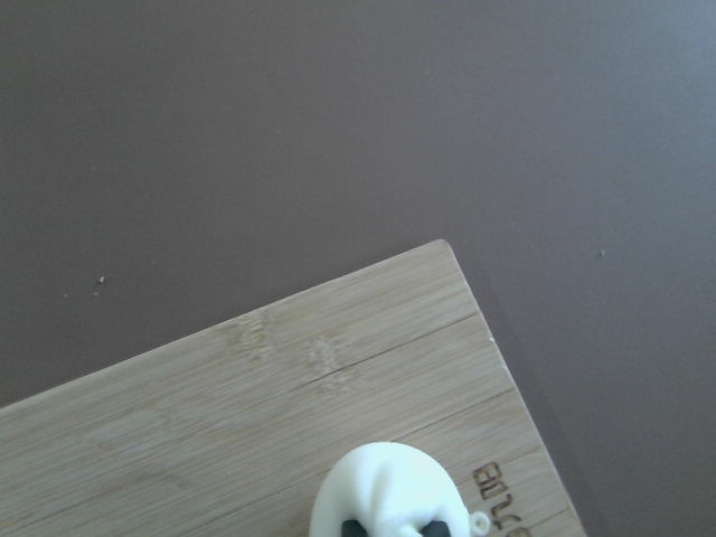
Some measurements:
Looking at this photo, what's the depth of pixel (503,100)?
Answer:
Approx. 9.9 inches
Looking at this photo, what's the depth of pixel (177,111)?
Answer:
Approx. 9.5 inches
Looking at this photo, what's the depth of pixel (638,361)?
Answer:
Approx. 8.6 inches
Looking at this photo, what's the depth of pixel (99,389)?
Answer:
Approx. 7.4 inches
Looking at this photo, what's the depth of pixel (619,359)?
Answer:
Approx. 8.6 inches
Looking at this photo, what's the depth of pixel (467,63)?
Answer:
Approx. 10.1 inches
